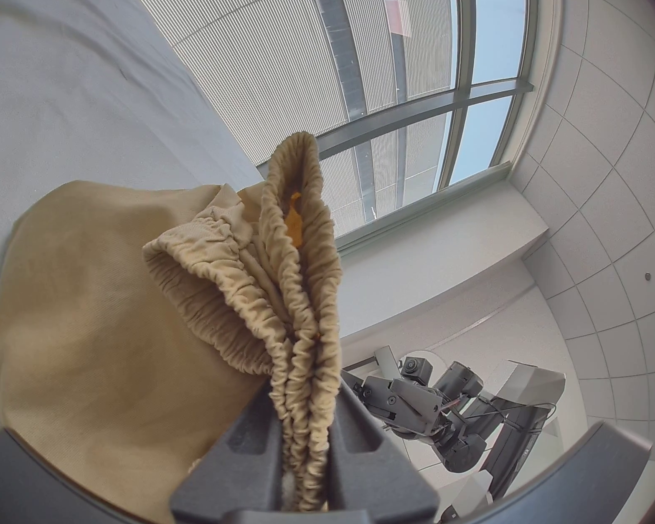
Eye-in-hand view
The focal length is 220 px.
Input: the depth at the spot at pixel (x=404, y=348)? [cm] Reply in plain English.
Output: The z-distance from the camera to the spot at pixel (x=404, y=348) is 242.8 centimeters.
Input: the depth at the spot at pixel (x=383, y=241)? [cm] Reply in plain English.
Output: The z-distance from the camera to the spot at pixel (x=383, y=241) is 214.3 centimeters.
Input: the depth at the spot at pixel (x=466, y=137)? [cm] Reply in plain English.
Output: The z-distance from the camera to the spot at pixel (x=466, y=137) is 170.4 centimeters.
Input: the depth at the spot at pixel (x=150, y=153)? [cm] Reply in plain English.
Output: The z-distance from the camera to the spot at pixel (x=150, y=153) is 24.8 centimeters.
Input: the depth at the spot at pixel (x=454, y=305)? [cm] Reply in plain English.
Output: The z-distance from the camera to the spot at pixel (x=454, y=305) is 247.8 centimeters.
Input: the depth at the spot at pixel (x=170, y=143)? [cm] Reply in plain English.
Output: The z-distance from the camera to the spot at pixel (x=170, y=143) is 31.9 centimeters.
